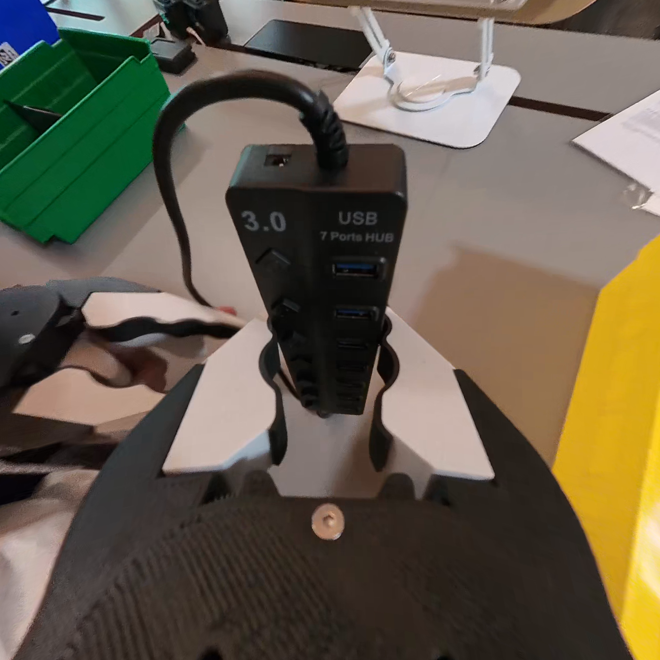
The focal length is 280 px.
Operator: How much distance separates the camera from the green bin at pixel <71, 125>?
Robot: 33.0 cm
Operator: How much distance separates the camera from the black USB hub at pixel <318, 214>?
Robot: 6.9 cm
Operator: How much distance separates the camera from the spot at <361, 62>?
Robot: 45.1 cm
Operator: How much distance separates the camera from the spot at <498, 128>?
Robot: 35.3 cm
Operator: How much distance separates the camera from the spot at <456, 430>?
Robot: 7.1 cm
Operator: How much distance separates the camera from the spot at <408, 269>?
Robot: 29.8 cm
